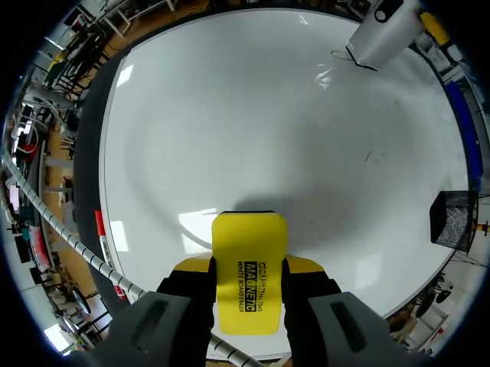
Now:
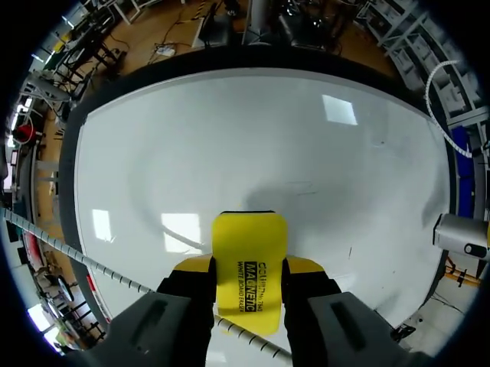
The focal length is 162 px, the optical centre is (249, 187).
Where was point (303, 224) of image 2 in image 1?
[356, 72]
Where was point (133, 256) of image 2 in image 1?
[191, 116]
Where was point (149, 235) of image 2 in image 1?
[222, 83]
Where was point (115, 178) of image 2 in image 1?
[177, 61]
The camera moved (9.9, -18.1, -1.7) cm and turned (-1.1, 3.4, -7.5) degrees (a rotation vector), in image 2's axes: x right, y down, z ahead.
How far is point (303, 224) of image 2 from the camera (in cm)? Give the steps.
Match in image 1: (356, 72)
Lens distortion: too large to triangulate
Depth: about 16.6 cm
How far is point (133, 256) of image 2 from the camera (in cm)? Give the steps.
Match in image 1: (191, 116)
Lens distortion: too large to triangulate
Depth: about 16.4 cm
